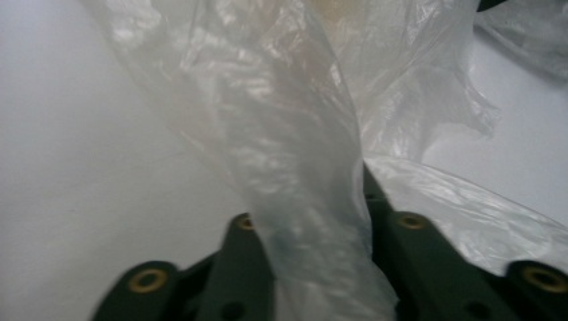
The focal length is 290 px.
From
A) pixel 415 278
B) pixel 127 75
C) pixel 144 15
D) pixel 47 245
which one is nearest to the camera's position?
pixel 415 278

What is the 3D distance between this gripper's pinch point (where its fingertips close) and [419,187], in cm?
5.1

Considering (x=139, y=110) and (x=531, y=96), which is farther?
(x=531, y=96)

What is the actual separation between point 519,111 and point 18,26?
29.8 centimetres

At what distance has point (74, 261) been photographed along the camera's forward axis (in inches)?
3.85

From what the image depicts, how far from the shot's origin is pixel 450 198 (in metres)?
0.125

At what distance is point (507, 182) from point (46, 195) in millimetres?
214

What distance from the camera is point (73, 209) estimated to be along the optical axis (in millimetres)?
107

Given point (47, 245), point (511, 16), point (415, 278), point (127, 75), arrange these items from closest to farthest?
1. point (415, 278)
2. point (47, 245)
3. point (127, 75)
4. point (511, 16)

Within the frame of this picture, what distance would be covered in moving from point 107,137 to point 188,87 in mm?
41

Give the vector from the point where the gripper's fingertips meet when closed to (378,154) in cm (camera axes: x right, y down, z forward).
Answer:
(3.3, -0.9, 2.2)

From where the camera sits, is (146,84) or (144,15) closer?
(146,84)

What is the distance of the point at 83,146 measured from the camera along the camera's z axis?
12.1 cm

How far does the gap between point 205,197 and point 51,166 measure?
62 mm

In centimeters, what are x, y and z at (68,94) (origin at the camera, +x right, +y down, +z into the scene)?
(-10.0, -3.1, 13.4)

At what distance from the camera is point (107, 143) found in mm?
124

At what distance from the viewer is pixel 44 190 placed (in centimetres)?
10.9

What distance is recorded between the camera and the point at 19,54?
0.141 meters

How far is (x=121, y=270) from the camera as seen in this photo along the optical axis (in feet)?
0.326

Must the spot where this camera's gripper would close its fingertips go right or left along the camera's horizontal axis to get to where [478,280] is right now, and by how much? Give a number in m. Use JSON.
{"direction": "right", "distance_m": 0.025}

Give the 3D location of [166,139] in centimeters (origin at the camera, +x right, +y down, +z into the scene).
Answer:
(-5.0, -0.9, 12.5)

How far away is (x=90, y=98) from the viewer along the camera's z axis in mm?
135

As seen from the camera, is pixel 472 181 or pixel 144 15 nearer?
pixel 472 181

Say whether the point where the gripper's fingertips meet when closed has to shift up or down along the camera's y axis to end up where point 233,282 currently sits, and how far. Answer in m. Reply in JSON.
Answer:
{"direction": "down", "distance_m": 0.017}

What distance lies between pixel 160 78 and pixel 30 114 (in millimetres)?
56

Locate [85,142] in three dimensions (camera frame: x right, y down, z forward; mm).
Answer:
(-84, -7, 122)
